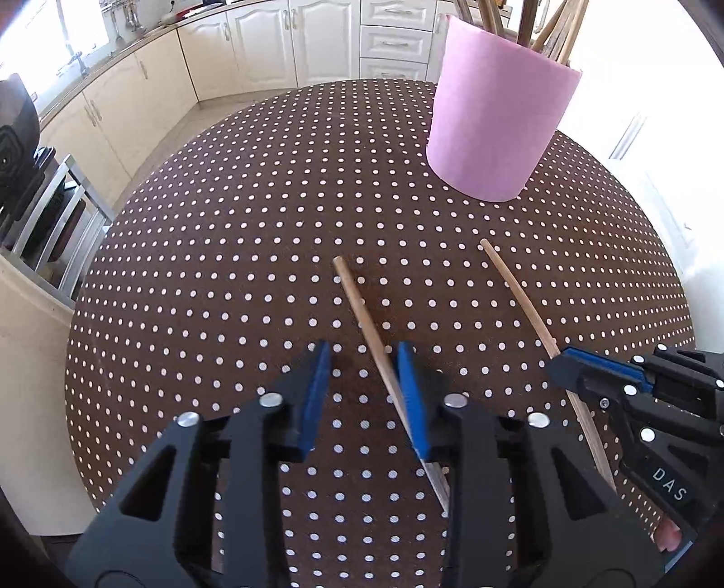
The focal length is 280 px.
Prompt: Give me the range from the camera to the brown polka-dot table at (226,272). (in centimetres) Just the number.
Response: 14.2

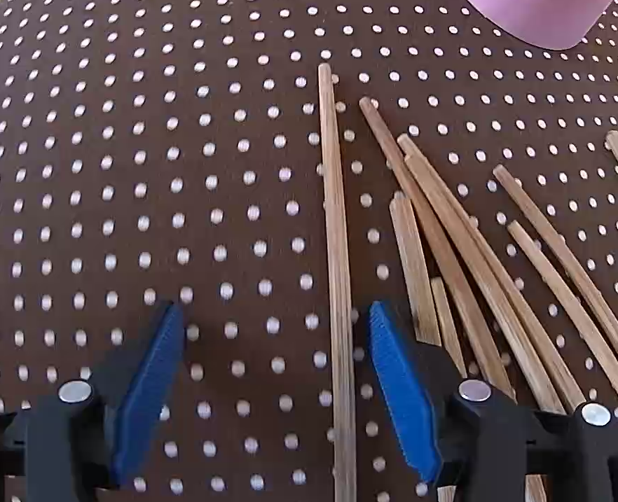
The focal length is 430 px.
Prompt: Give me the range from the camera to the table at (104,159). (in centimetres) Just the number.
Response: 14.1

